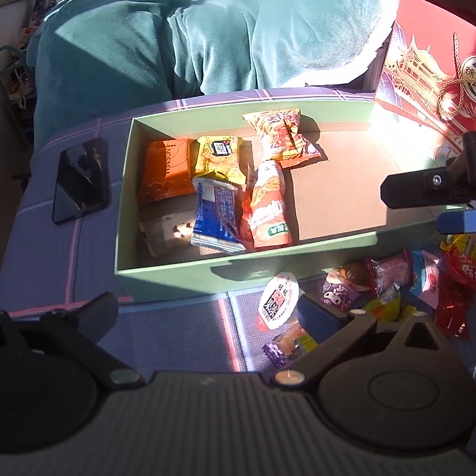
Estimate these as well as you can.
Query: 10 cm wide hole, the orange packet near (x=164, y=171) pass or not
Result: yep
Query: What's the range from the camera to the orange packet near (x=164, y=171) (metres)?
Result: Its depth is about 0.324 m.
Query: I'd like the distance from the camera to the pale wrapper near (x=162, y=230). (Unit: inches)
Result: It's about 10.9 in away.
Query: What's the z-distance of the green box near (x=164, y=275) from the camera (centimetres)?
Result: It's roughly 21.4 cm from the lens.
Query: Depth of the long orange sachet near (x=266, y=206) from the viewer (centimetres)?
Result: 28.7 cm.
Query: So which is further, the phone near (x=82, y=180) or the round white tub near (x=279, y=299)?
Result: The phone, by depth.
